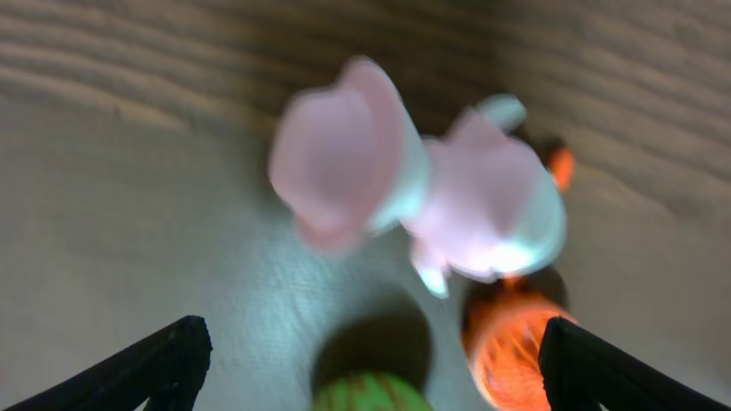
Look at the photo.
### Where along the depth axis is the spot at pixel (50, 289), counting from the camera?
~16.9 centimetres

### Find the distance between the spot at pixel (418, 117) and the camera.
~16.1 centimetres

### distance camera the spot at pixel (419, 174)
~12.1 centimetres

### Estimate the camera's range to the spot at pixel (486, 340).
~15.8 centimetres

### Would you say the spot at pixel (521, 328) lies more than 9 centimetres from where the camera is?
yep

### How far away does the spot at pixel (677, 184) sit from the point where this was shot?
~17.1 centimetres

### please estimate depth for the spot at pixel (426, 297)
~17.7 centimetres

